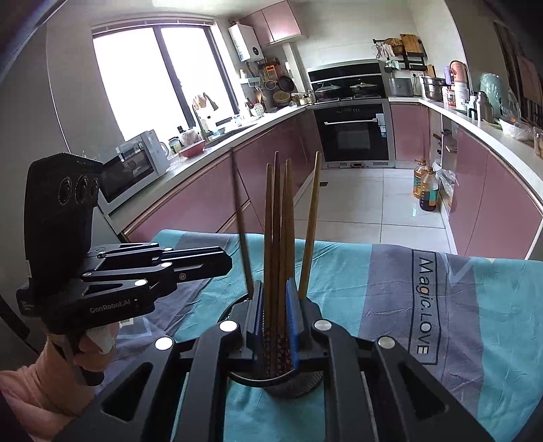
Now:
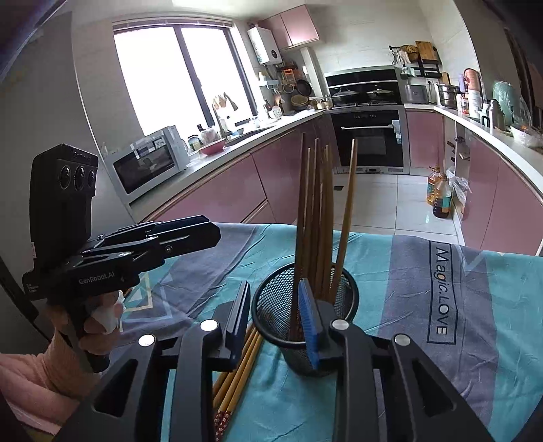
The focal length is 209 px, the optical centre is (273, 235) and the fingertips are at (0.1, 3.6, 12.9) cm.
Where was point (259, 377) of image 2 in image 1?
[234, 397]
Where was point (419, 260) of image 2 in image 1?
[401, 272]
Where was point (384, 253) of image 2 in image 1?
[363, 265]
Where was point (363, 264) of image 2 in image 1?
[340, 278]
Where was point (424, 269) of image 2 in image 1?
[405, 282]
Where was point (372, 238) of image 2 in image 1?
[350, 248]
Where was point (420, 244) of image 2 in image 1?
[402, 254]
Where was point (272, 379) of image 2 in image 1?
[246, 400]
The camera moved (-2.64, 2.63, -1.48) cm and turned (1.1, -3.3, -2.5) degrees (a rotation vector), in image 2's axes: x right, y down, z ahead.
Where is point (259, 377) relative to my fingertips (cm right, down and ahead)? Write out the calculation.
Same point in image 1: (234, 397)
Lens distortion: too large to triangulate
Depth by eye ≈ 19.8 cm
Right of the camera ≈ -1.5 cm
Down from the camera ≈ 16.2 cm
Offset = (right, down, depth) - fingertips = (-1.5, 16.2, 19.8) - (0.1, 3.6, 12.9) = (-1.6, 12.6, 6.9) cm
Between the fingers? no
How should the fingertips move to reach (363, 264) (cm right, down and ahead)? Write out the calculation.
Same point in image 1: (340, 278)
Lens distortion: small
With the camera's turn undone = (340, 278) rotated by (-1.1, 3.3, 2.5) degrees = (352, 286)
Parallax in y = 286 - 264 = 22 px
Pixels from centre = 286 - 235 = 51 px
Depth = (focal length × move down - pixels from centre × move ahead) / parallax = (209 × 2.63 - 51 × (-1.48)) / 22 = (549.67 - (-75.48)) / 22 = 625.15 / 22 = 28.4 cm
Right of the camera ≈ 13.3 cm
Down from the camera ≈ 4.3 cm
Offset = (right, down, depth) - fingertips = (13.3, 4.3, 28.4) - (0.1, 3.6, 12.9) = (13.2, 0.7, 15.5) cm
Between the fingers? no
